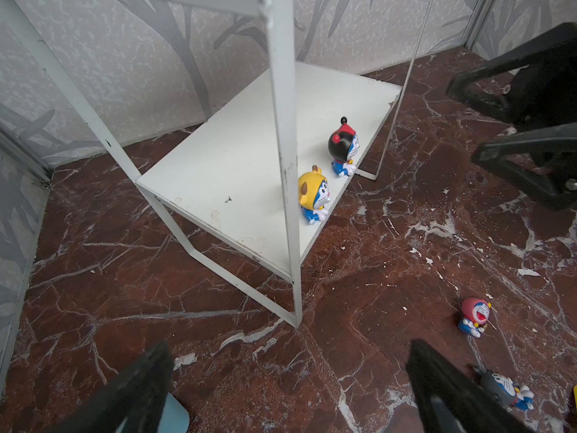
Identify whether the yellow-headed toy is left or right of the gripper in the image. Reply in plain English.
In the photo, the yellow-headed toy is found to the right of the gripper.
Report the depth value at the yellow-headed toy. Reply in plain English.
The yellow-headed toy appears at a camera distance of 19.0 cm.
